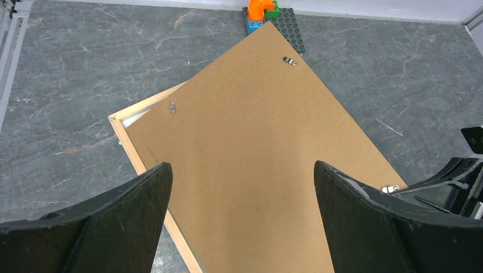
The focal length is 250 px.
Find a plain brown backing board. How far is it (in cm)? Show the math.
Location: (260, 121)
Edge pixels: (184, 235), (344, 109)
Apparent span = √((344 − 184)² + (235 − 109)²) = 204 px
Physical span ≈ 30.0 cm
Distance from the camera = focal length × physical span / apparent span = 250 × 30.0 / 204 = 36.8 cm
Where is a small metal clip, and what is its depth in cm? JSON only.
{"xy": [395, 187], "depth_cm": 32.8}
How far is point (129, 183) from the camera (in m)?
0.108
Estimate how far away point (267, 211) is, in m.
0.353
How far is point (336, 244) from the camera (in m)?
0.111
